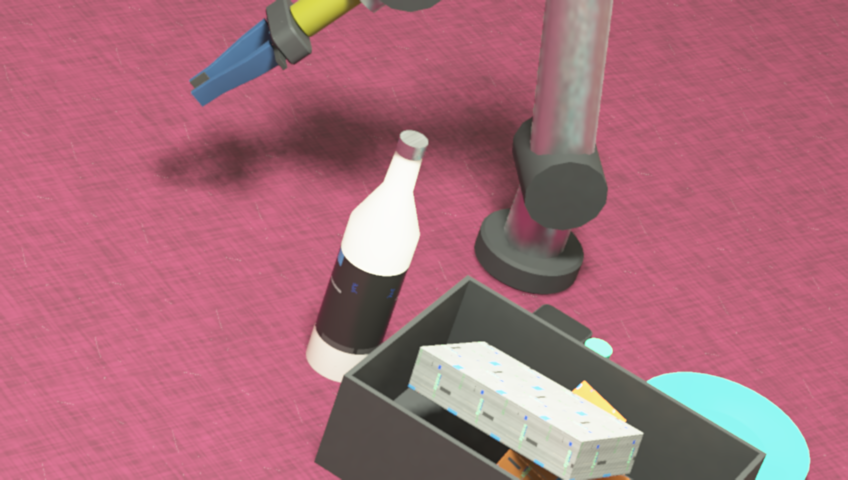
Measured from the camera, the farther of pixel (830, 299) and the box near (525, 411) is pixel (830, 299).
The camera depth at pixel (434, 471) is 10.0 ft.
The distance of the box near (525, 411) from the bottle near (369, 267) is about 0.8 ft.
The depth of the bottle near (369, 267) is 10.4 ft.
A straight line from pixel (628, 158) to pixel (597, 364) would be 2.0 ft long.
